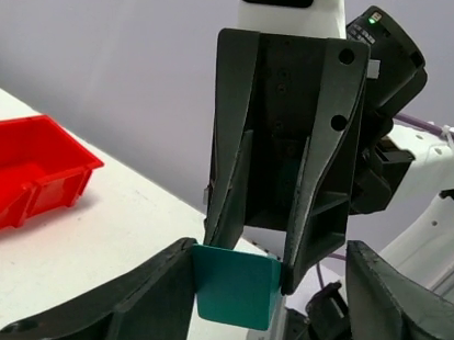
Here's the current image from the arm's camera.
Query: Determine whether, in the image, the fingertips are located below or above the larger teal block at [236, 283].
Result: The fingertips appear above the larger teal block at [236, 283] in the image.
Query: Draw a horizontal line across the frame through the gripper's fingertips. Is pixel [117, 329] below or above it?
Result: In the frame, pixel [117, 329] is below the gripper's fingertips.
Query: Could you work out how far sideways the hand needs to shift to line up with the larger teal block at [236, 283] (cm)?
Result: The arm's lateral step to align the jaws with the larger teal block at [236, 283] is 1.0 cm left.
